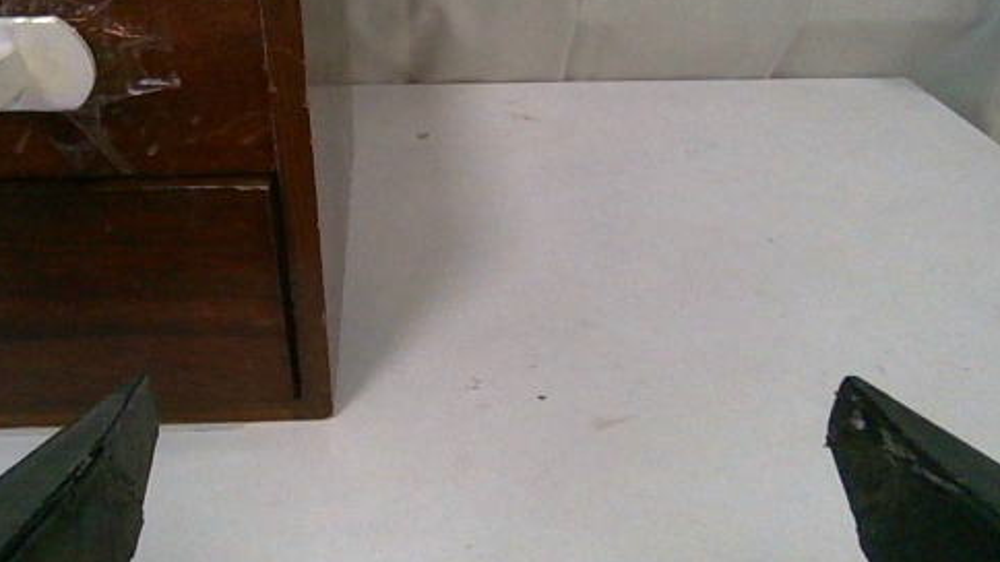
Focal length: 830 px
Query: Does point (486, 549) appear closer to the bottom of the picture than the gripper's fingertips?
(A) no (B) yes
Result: (B)
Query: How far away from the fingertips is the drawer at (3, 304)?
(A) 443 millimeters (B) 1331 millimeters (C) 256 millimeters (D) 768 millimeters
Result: (C)
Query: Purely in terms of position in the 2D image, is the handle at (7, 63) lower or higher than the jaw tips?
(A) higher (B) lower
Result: (A)
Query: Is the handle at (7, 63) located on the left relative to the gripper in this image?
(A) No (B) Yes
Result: (B)
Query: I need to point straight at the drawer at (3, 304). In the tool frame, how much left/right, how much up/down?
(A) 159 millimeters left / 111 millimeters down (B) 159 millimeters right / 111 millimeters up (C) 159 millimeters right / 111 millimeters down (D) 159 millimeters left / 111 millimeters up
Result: (A)
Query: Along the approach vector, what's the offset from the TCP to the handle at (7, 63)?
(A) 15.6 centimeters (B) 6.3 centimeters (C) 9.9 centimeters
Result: (A)
